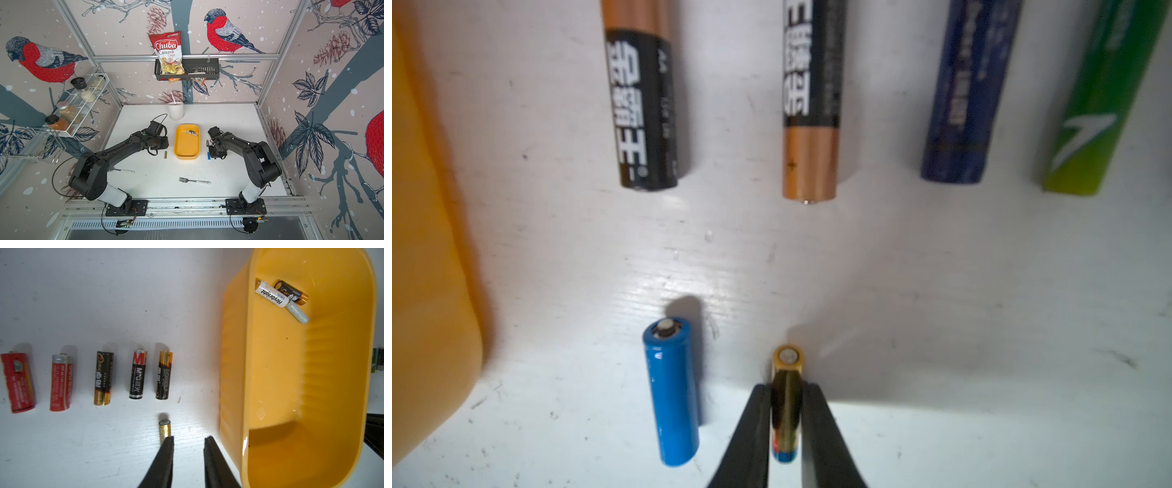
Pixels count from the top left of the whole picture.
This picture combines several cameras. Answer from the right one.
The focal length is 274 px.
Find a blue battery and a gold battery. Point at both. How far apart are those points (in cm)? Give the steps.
Blue battery: at (670, 393), depth: about 8.6 cm
Gold battery: at (787, 359), depth: about 8.6 cm
Difference across the image: about 3.8 cm
Depth difference = 8.6 - 8.6 = 0.0 cm
Distance = sqrt(difference across the image^2 + depth difference^2) = sqrt(3.8^2 + 0.0^2) = 3.8 cm
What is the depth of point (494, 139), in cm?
7.7
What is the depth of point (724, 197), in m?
0.078
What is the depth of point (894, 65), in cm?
6.6
